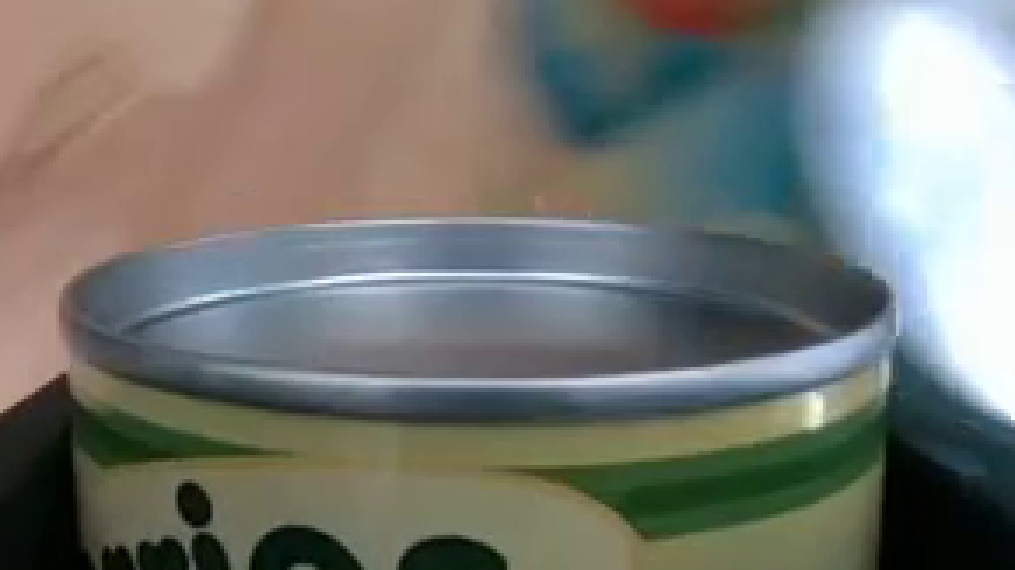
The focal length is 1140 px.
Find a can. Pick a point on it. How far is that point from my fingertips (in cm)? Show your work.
Where the fingertips would meet: pixel (470, 413), depth: about 10.9 cm
Can: pixel (474, 508), depth: about 6.8 cm
Forward = object depth - fingertip depth = 6.8 - 10.9 = -4.1 cm
Right of the fingertips: about -0.4 cm
Down from the fingertips: about -0.1 cm
Straight-line distance = sqrt(forward^2 + right^2 + down^2) = sqrt((-4.1)^2 + (-0.4)^2 + (-0.1)^2) = 4.1 cm
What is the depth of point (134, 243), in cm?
34.7
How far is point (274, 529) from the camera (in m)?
0.071
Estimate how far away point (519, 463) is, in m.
0.067
